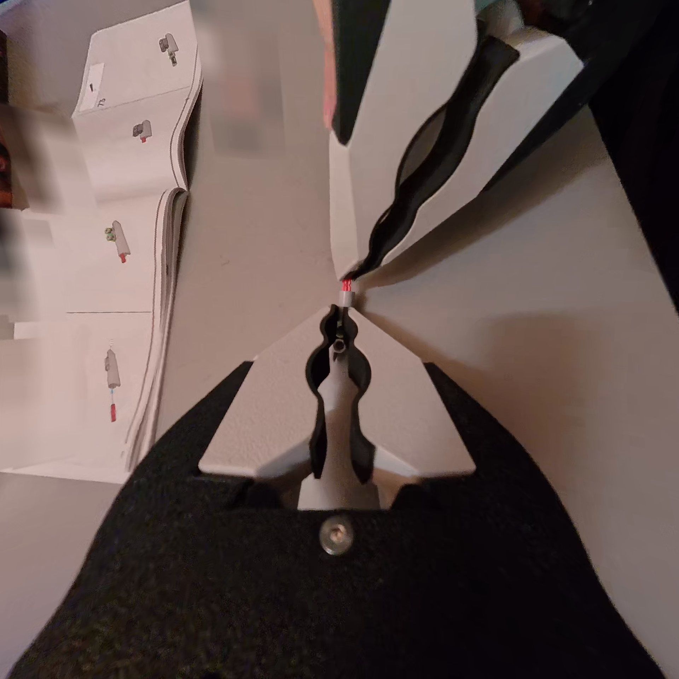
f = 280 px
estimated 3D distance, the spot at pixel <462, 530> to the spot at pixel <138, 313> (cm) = 21.2
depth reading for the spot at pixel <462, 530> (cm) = 5.1
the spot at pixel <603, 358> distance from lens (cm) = 13.1
